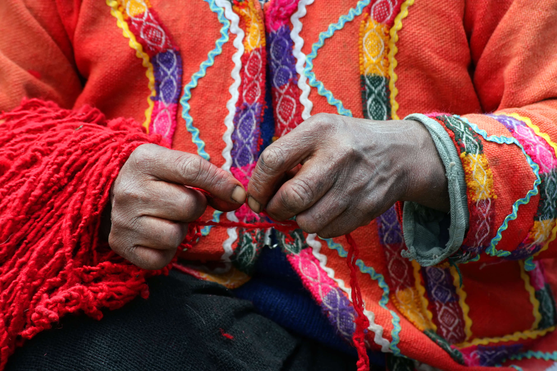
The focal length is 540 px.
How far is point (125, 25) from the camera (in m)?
0.511
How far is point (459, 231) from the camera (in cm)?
41.8
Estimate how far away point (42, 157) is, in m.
0.426
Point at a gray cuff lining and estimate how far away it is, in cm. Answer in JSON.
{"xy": [431, 218], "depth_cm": 46.0}
